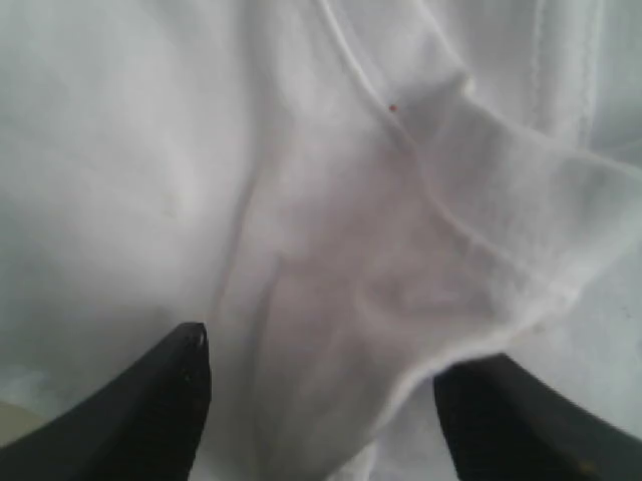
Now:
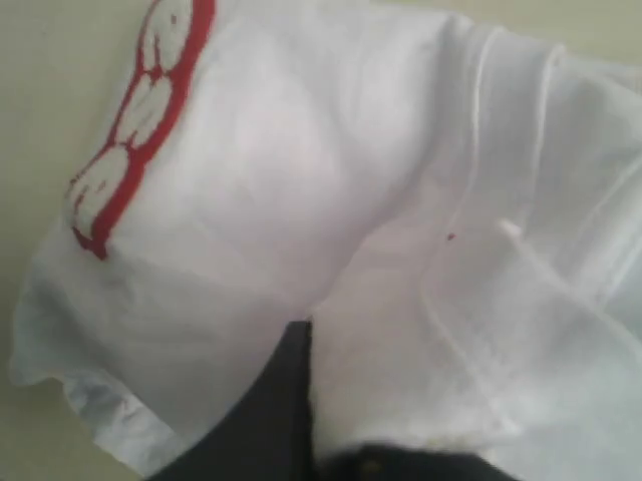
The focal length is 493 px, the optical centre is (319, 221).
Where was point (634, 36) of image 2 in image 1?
out of view
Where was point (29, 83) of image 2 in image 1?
out of view
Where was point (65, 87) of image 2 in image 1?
out of view
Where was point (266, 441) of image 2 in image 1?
on the gripper
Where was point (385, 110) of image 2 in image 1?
out of view
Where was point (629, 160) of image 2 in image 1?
out of view
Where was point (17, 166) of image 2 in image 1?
out of view
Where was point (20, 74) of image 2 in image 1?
out of view
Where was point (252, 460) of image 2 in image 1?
on the gripper
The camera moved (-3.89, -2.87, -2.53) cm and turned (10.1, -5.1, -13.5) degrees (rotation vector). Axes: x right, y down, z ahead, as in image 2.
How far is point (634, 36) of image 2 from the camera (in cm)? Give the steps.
Match in image 1: out of view, so can't triangulate
Estimated depth ≈ 16.9 cm
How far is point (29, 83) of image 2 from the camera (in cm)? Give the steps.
Match in image 1: out of view, so can't triangulate
Estimated depth ≈ 37.3 cm
